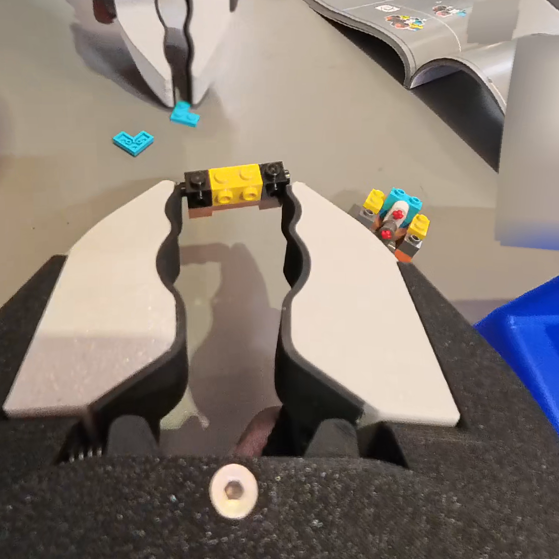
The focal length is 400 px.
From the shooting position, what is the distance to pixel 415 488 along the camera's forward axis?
59 millimetres

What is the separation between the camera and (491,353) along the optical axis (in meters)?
0.082

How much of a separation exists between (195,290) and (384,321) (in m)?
0.115

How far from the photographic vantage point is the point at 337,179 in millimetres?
234

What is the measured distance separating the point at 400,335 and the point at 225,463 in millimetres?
41

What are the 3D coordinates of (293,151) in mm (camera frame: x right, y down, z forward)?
(8, -79, 236)

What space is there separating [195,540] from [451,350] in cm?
5.4

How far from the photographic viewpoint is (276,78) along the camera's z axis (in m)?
0.263

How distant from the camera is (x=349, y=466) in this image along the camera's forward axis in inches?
2.33

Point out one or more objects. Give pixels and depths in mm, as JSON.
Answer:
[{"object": "short lego bar", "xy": [236, 185], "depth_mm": 120}, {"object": "open instruction booklet", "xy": [412, 24], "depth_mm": 293}, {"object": "grey desk", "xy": [273, 65], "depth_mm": 268}]

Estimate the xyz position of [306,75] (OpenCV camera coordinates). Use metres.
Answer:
(0.019, -0.148, 0.272)

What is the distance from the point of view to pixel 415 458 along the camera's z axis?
6.6 centimetres

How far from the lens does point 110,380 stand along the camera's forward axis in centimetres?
6.7

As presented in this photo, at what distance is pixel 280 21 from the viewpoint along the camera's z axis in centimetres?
29.7
